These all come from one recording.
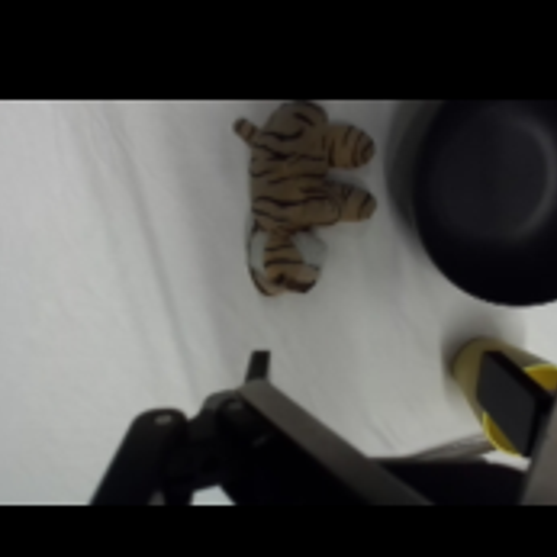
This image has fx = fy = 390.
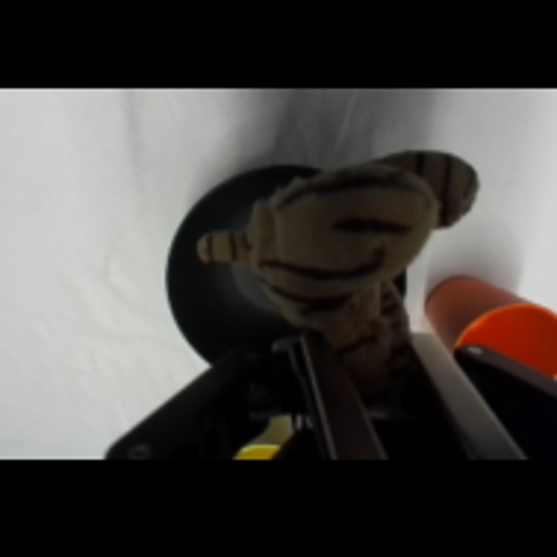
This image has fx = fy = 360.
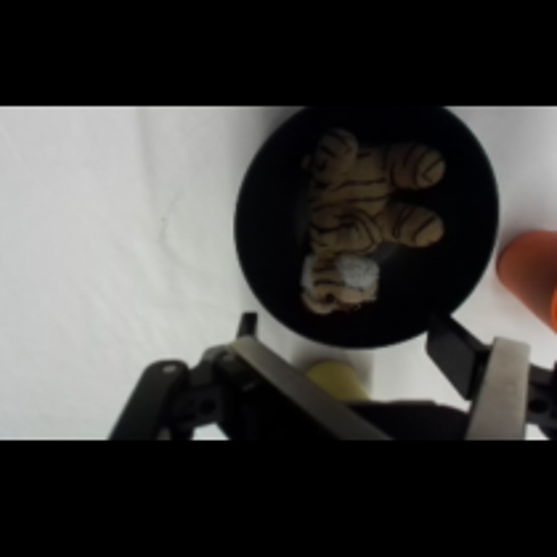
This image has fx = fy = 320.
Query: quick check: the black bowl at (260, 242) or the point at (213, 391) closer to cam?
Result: the point at (213, 391)
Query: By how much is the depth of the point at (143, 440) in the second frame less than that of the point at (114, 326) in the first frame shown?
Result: 27.3 cm
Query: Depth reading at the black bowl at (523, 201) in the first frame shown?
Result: 32.3 cm
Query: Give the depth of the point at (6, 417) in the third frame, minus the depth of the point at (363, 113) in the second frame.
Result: 8.4 cm
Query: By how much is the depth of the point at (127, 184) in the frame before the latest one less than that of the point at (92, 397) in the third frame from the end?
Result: 7.2 cm
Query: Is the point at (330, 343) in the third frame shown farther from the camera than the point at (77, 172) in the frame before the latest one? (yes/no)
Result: no
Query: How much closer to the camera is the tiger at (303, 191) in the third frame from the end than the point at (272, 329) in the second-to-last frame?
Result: 6.3 cm
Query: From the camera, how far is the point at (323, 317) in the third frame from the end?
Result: 34.8 cm
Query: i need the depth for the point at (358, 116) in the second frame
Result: 27.8 cm
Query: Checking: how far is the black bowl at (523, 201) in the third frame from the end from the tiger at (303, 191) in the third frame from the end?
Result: 19.7 cm
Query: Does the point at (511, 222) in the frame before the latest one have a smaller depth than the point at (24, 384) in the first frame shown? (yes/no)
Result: yes
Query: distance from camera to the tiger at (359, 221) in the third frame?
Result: 23.3 cm
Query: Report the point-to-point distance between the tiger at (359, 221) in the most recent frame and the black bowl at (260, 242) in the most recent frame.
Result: 7.5 cm
